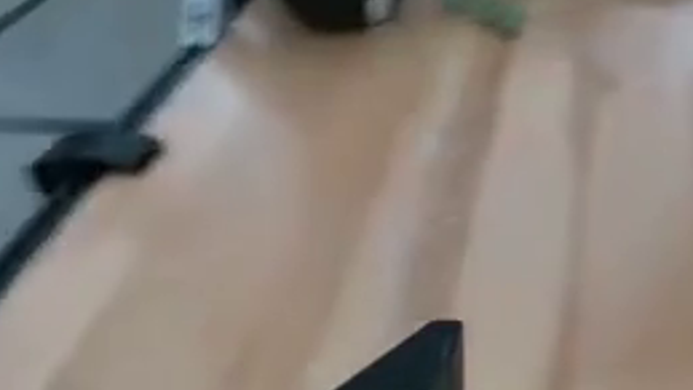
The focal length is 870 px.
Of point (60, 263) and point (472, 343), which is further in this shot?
point (60, 263)

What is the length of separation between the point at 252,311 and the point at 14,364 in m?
0.087

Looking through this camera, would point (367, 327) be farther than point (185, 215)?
No

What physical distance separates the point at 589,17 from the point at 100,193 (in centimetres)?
28.7

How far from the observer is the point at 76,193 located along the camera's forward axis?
0.439m

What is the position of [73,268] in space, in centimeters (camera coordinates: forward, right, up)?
(39.1, -11.1, -3.1)

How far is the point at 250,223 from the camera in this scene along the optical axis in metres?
0.396

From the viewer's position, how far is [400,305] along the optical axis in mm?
335

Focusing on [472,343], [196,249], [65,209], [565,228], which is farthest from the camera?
[65,209]

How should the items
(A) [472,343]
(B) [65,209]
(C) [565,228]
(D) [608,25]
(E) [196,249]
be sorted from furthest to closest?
(D) [608,25]
(B) [65,209]
(E) [196,249]
(C) [565,228]
(A) [472,343]

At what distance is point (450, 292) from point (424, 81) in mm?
172

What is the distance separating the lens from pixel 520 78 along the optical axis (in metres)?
0.459

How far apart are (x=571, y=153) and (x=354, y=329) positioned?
140 millimetres

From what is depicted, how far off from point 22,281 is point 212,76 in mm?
174

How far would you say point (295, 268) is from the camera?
1.196 feet

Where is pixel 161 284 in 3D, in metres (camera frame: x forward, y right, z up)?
(0.372, -0.072, -0.036)

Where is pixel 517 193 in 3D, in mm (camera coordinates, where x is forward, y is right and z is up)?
(378, 76, 1)

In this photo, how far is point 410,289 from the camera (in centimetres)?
34.1

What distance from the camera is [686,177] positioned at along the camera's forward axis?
1.199 ft

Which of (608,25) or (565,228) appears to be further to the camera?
(608,25)

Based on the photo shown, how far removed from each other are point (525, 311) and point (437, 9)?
0.278m

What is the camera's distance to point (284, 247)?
377 mm

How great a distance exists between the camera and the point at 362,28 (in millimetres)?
538
